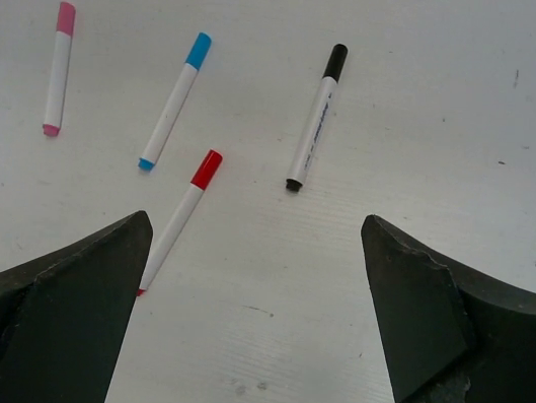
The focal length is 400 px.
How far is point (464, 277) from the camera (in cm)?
8.8
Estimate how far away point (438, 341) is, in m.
0.084
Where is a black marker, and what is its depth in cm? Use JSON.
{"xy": [317, 114], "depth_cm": 30.3}
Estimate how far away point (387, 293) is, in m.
0.119
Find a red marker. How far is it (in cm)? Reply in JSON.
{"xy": [181, 210], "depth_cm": 30.3}
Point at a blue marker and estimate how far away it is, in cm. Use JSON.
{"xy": [175, 102], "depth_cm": 31.9}
